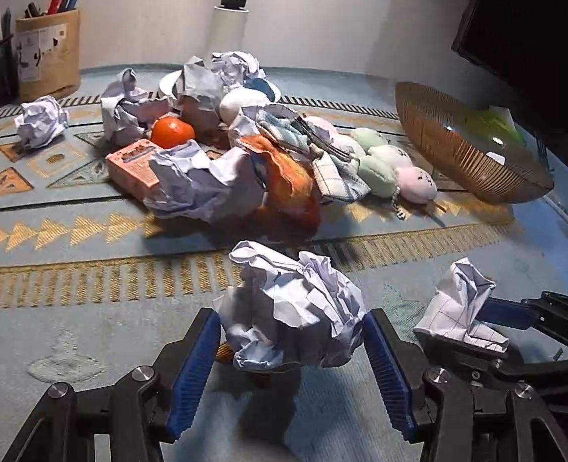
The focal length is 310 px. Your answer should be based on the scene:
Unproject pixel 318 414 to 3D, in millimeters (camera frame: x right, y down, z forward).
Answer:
(17, 90, 130)

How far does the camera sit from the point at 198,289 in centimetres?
16.7

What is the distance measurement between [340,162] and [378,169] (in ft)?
0.190

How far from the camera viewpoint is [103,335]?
0.433 feet

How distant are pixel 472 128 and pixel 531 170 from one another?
13.5 cm

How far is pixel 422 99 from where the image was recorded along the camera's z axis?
438 millimetres

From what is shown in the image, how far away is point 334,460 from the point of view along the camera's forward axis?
0.114 metres

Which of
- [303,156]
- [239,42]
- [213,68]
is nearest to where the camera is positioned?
[303,156]

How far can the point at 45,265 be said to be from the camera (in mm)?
147

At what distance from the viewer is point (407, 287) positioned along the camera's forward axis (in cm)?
20.4

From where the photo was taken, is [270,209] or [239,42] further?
[239,42]

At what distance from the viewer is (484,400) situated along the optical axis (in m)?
0.061

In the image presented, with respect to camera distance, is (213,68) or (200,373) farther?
(213,68)

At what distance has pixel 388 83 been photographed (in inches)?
20.71

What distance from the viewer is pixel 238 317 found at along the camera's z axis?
109 millimetres

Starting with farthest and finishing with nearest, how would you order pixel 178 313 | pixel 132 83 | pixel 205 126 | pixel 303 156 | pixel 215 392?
pixel 205 126
pixel 132 83
pixel 303 156
pixel 178 313
pixel 215 392

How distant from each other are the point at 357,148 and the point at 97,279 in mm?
234

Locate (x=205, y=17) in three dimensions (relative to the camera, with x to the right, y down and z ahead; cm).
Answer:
(-11.7, -31.2, 36.0)

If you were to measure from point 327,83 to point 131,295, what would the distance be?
0.471 m

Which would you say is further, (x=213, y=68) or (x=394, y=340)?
(x=213, y=68)

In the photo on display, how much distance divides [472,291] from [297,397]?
0.124 metres

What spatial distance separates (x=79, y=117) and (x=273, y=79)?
30.3cm

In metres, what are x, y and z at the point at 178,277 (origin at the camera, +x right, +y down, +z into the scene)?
(-0.061, 0.027, 0.170)
